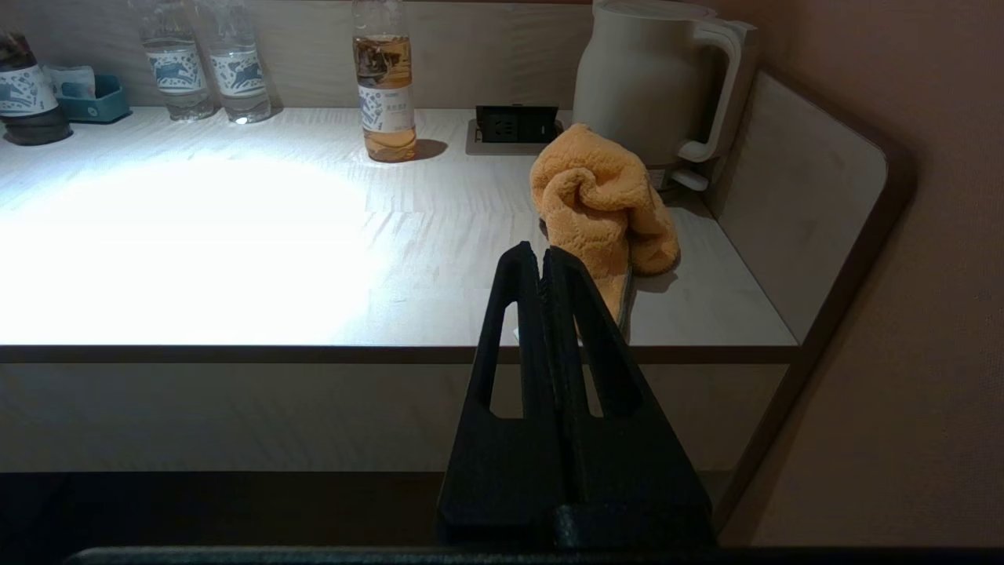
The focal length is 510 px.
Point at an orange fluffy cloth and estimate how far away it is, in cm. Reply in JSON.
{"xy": [598, 202], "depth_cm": 40.2}
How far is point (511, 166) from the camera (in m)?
0.629
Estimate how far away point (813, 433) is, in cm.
42.1
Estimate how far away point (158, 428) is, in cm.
43.1
